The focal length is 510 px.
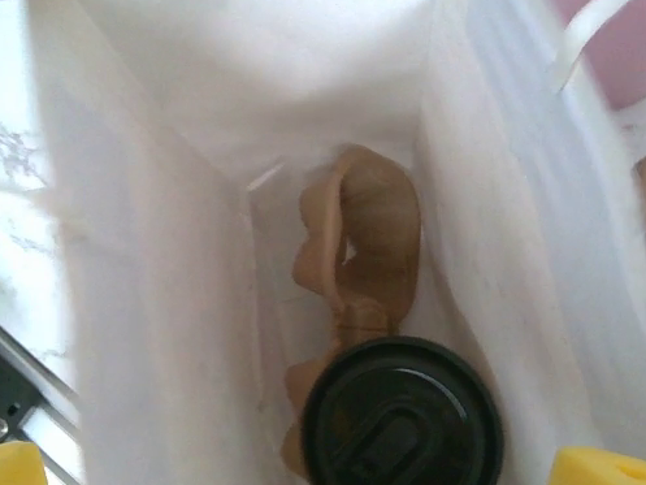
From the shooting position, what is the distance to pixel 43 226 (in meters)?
0.385

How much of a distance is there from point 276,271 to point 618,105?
0.856ft

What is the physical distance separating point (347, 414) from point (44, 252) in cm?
28.5

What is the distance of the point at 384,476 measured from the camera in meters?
0.212

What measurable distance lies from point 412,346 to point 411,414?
0.094ft

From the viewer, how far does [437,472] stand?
21.0 cm

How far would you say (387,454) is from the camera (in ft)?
0.700

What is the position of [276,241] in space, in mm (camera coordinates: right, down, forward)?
(-32, -1, 350)

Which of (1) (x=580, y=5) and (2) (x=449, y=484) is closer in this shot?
(2) (x=449, y=484)

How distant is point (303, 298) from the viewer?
0.348 metres

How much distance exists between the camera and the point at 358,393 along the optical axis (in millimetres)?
221

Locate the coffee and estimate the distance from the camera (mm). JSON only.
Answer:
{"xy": [400, 440], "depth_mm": 214}

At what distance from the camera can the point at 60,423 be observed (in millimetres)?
361

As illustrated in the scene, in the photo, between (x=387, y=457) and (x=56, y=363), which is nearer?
(x=387, y=457)

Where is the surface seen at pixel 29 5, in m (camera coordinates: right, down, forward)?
(-0.085, -0.069, 0.147)

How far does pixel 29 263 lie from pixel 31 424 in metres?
0.122

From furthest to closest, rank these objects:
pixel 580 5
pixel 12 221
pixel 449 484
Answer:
pixel 12 221 > pixel 580 5 > pixel 449 484

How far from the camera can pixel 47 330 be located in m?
0.372
